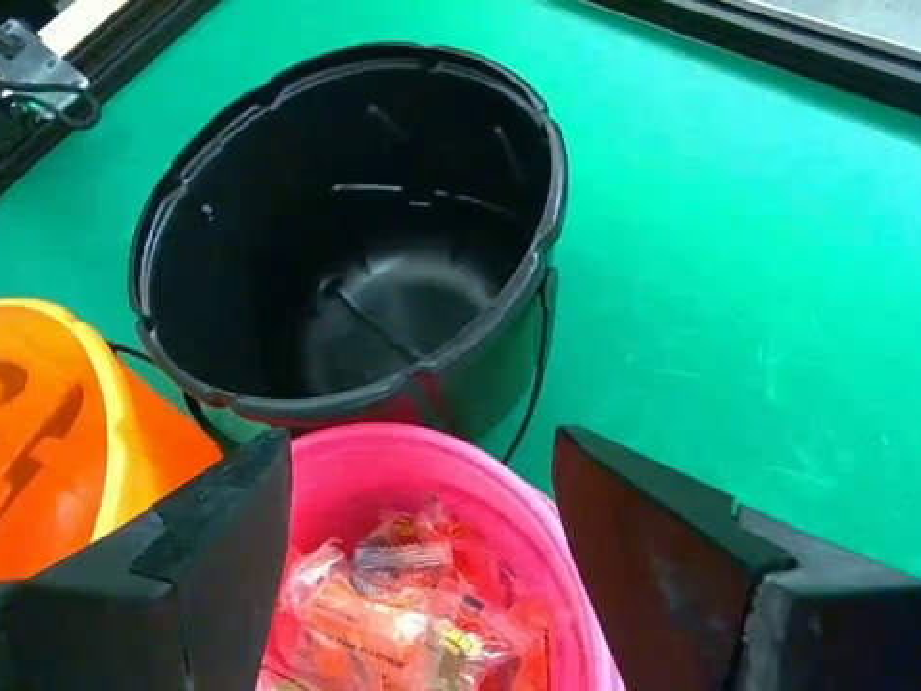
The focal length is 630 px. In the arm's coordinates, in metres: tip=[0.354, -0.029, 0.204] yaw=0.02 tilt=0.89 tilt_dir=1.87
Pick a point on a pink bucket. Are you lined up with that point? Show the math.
Pink bucket: pixel (409, 574)
Where the gripper would land if lowered vertically: (519, 562)
Error right in the image ≈ -0.040 m
Error up in the image ≈ -0.001 m
Image right, in the arm's axes = (cos(yaw), sin(yaw)) = (cos(0.02), sin(0.02)) = (1.000, 0.020)
Image up, in the arm's axes = (-sin(yaw), cos(yaw)) = (-0.020, 1.000)
Move = error right * image right + error up * image up = -0.040 * (1.000, 0.020) + (-0.001) * (-0.020, 1.000) = (-0.040, -0.002) m
Goal = tip + move = (0.354, -0.029) + (-0.040, -0.002) = (0.314, -0.031) m
Distance to move = sqrt((-0.040)^2 + (-0.002)^2) = 0.040 m
Lined up (within 0.02 m)? 0.040 >= 0.02, so no
